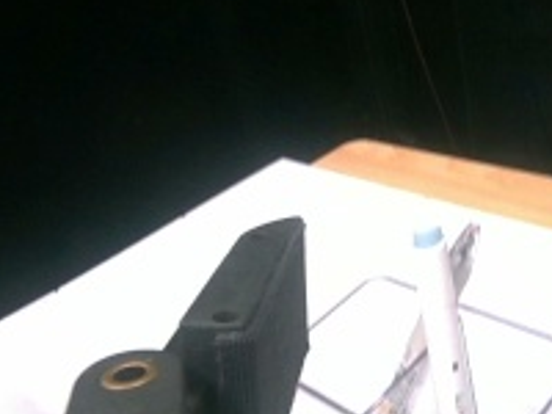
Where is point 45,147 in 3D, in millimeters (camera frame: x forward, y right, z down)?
(1079, -375, -98)

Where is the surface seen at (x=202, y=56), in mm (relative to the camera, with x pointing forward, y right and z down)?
(1233, -138, -296)

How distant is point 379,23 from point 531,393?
123.7cm

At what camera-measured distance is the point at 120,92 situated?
114.3 centimetres

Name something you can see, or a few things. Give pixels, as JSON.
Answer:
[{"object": "blue-tipped pen", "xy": [448, 362]}, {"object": "thin clear pen", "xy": [412, 382]}]

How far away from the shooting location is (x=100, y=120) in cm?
113.0

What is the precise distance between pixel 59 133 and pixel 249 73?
40.4 centimetres

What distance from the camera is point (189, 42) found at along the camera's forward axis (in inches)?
47.62

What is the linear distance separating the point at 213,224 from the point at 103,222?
660 millimetres

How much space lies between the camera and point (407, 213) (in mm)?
481

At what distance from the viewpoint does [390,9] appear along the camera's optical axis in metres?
1.351

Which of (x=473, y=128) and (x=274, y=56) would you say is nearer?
(x=274, y=56)

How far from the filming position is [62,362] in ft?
1.429

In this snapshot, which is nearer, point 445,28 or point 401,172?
point 401,172

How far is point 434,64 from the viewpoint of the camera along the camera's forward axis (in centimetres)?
147.3

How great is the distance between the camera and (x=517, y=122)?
5.096 feet

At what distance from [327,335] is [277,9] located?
1.180 metres
